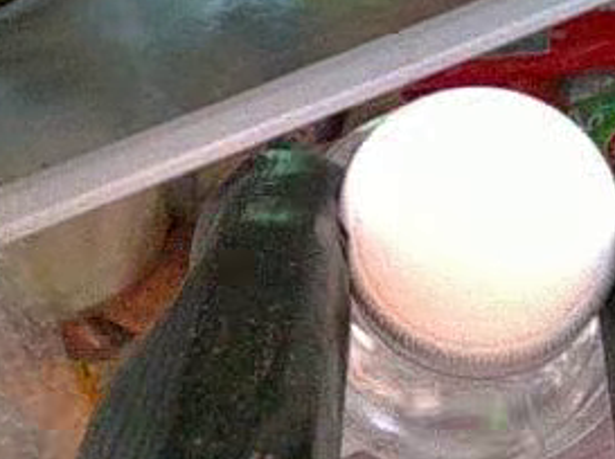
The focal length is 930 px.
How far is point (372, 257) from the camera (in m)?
0.087
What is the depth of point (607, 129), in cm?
51.6
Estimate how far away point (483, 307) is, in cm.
8.5
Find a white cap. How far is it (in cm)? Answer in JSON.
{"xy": [480, 199], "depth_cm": 8.7}
